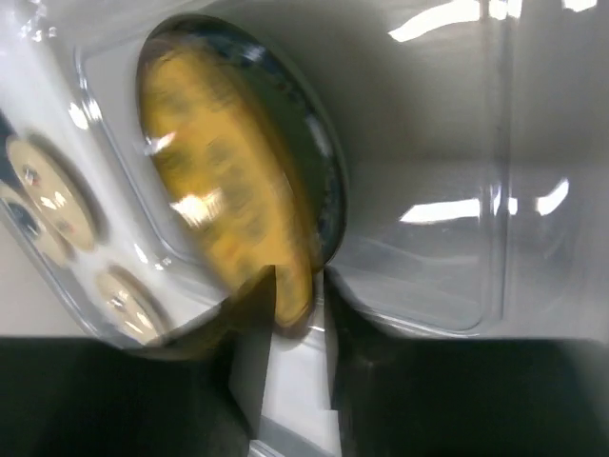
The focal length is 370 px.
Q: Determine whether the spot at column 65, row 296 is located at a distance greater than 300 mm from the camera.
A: yep
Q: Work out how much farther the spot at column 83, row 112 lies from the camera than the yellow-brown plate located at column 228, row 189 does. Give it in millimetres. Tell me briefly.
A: The spot at column 83, row 112 is 137 mm farther back.
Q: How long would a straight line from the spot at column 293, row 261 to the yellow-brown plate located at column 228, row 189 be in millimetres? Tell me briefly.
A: Roughly 48 mm.
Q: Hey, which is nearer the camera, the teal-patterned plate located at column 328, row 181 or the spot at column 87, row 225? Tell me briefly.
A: Going with the teal-patterned plate located at column 328, row 181.
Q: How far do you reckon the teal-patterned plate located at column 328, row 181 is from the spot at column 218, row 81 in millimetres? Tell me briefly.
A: About 63 mm apart.
